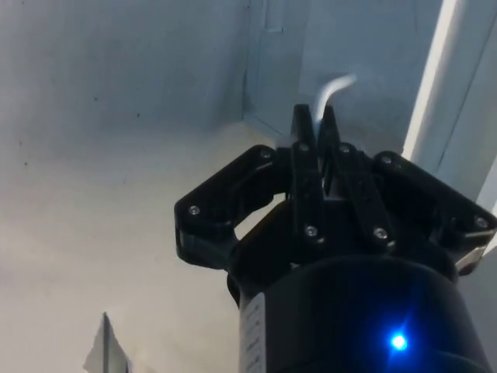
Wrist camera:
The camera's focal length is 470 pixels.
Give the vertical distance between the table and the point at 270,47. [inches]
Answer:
Its height is 1.7 inches.
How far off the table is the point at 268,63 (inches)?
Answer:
Its height is 1.6 inches.
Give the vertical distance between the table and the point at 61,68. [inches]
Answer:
Its height is 0.0 inches.
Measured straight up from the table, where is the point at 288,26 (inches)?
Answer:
Its height is 2.8 inches.
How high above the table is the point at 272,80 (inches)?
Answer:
Its height is 2.0 inches.
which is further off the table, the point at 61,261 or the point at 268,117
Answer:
The point at 268,117 is higher.
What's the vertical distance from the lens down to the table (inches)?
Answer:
It's 17.7 inches up.
